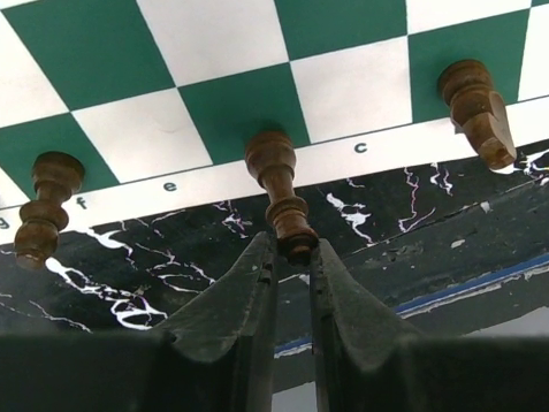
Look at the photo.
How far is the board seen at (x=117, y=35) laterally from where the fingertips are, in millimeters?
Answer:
The left/right displacement of the board seen at (x=117, y=35) relative to the tool tip is 51mm to the left.
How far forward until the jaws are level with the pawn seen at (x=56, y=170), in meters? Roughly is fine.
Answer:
The axial distance from the jaws to the pawn seen at (x=56, y=170) is 0.03m.
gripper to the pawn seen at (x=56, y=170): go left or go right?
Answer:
Relative to my fingers, the pawn seen at (x=56, y=170) is on my left.
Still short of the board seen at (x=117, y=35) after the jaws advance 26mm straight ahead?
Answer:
yes
